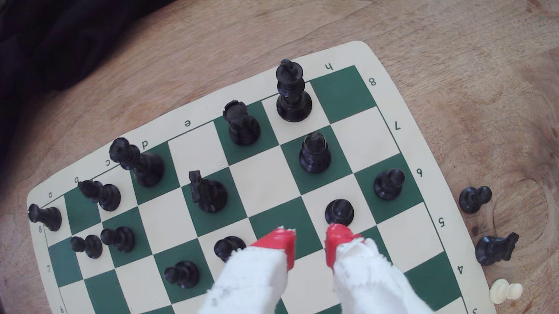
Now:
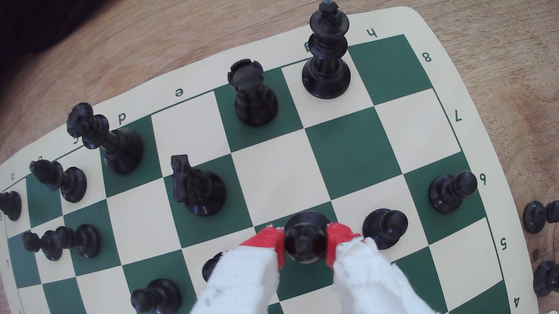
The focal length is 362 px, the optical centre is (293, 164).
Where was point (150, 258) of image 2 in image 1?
[175, 246]
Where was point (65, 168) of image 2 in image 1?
[103, 185]
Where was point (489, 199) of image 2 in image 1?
[426, 188]
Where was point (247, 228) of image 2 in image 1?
[243, 219]
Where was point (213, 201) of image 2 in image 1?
[218, 201]
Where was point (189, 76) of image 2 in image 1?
[194, 110]
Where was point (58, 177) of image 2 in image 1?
[100, 192]
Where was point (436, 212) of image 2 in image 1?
[380, 199]
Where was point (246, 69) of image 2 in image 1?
[235, 107]
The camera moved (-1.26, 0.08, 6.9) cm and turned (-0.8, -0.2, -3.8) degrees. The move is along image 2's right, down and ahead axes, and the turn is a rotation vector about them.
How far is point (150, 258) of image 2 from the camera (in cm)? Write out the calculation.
Same point in image 1: (175, 246)
Lens distortion: too large to triangulate
Depth ≈ 16.1 cm
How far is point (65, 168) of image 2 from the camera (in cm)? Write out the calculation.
Same point in image 1: (103, 185)
Lens distortion: too large to triangulate
Depth ≈ 17.5 cm
